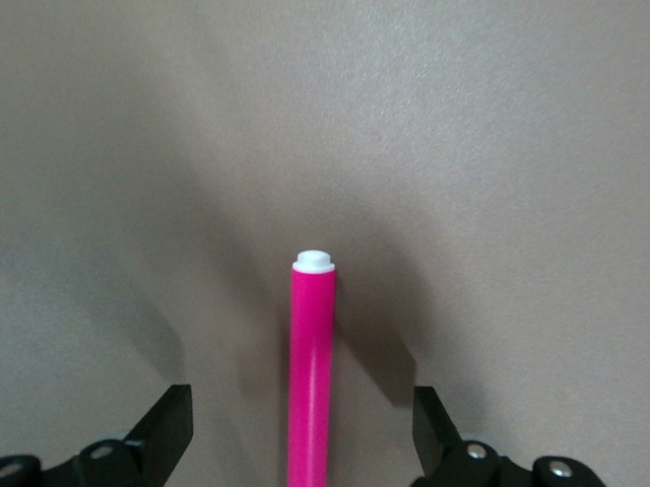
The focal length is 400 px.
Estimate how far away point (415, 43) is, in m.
0.13
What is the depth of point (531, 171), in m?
0.13
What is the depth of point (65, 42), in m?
0.14
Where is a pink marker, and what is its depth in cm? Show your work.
Position in the image: (315, 274)
Endpoints: (289, 368), (330, 368)
Apparent size = 330 - 289 = 41 px
Actual size ≈ 1.5 cm
Distance from the camera = focal length * actual size / apparent size = 400 * 1.5 / 41 = 14.6 cm
